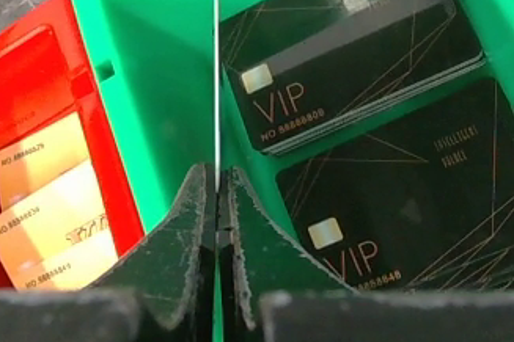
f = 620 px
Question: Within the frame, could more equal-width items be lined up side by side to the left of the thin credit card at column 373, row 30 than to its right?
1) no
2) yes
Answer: 2)

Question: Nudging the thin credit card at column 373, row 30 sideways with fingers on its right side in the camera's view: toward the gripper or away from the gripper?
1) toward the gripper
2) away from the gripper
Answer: 1)

